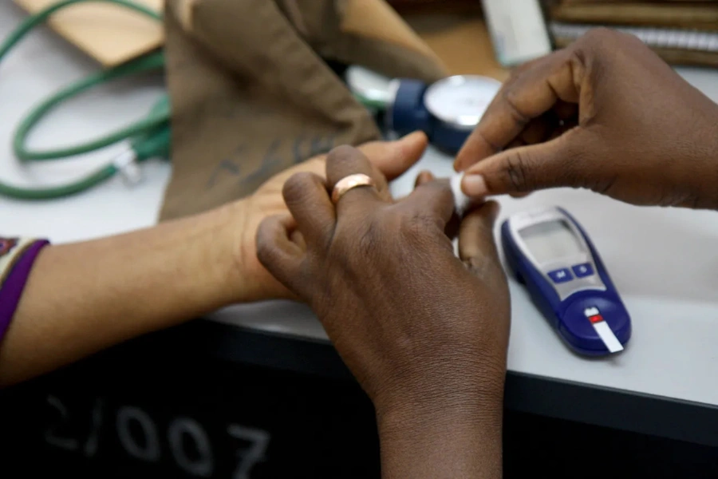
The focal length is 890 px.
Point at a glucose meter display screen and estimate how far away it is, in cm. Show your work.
Position in the image: (550, 241)
Edge pixels: (521, 236), (581, 246)
Span in the image = √((581 - 521)² + (246 - 236)²) = 61 px
Real span ≈ 3.2 cm
Distance = focal length · real span / span in the image = 890 · 3.2 / 61 = 46.7 cm
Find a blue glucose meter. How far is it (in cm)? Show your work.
Position in the image: (566, 279)
Edge pixels: (520, 214), (616, 351)
Span in the image = √((616 - 520)² + (351 - 214)²) = 167 px
Real span ≈ 8.2 cm
Distance = focal length · real span / span in the image = 890 · 8.2 / 167 = 43.7 cm
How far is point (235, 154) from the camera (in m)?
0.544
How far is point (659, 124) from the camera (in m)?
0.423
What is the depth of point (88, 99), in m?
0.603
